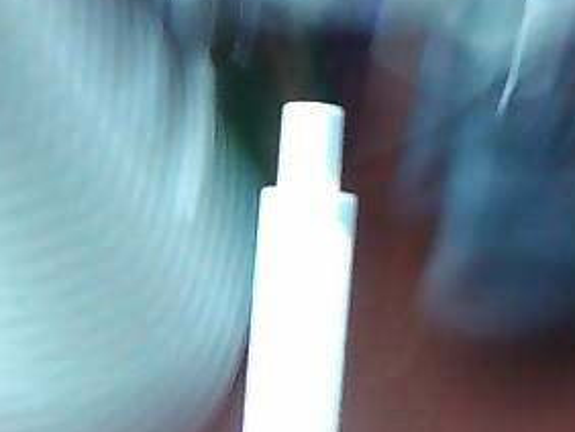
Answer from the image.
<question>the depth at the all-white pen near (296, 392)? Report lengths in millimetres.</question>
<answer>98mm</answer>
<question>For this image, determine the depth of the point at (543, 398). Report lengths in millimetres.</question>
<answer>421mm</answer>
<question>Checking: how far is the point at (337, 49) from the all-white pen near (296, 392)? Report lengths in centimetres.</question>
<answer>46.9cm</answer>
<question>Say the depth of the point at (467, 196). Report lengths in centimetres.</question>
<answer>45.0cm</answer>
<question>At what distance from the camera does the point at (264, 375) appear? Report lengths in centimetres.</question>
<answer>10.0cm</answer>
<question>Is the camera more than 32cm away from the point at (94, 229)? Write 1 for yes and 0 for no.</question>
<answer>1</answer>
